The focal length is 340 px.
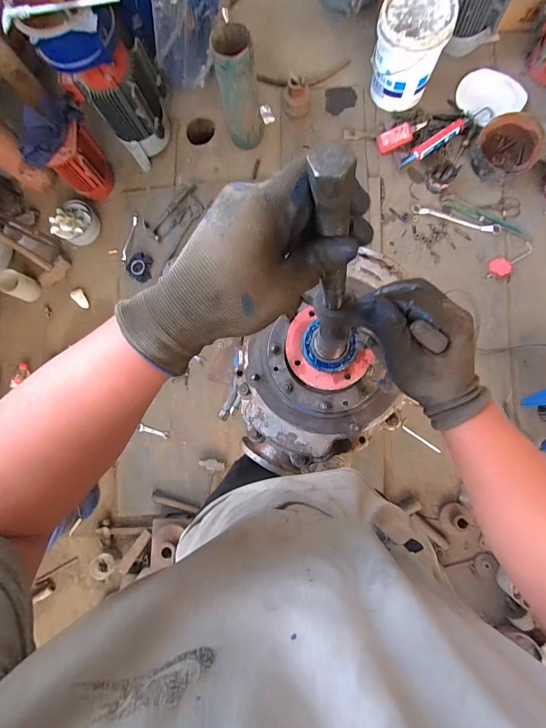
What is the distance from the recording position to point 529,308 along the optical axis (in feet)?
4.511

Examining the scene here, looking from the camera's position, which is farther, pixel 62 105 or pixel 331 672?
pixel 62 105

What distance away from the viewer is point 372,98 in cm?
155.9

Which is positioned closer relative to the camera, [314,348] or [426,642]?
[426,642]

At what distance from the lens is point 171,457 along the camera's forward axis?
145.8 cm

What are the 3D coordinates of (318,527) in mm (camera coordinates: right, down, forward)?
(50, 179, 372)

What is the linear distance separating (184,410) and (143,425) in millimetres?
179

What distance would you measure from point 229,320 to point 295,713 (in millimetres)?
231

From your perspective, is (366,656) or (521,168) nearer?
(366,656)

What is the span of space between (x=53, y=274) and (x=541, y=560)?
1902 mm

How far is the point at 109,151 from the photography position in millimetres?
1639

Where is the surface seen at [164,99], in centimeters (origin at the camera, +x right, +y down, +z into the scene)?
(-50.0, -121.5, 155.7)

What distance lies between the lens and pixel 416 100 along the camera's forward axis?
1.526 m

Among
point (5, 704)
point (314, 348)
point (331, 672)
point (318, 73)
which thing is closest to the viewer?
point (5, 704)

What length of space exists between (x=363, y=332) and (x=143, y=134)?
66.00 inches

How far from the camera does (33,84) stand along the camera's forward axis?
1.592 meters

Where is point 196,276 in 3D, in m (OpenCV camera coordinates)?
(-0.048, -0.055, 0.214)

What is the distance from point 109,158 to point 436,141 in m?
1.514

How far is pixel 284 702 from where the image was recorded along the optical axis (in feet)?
0.638

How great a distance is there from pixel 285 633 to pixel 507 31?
233.2cm

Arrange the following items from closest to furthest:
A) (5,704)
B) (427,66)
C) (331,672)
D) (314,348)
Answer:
(5,704) < (331,672) < (314,348) < (427,66)

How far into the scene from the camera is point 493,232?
56.10 inches

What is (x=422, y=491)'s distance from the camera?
130.8cm
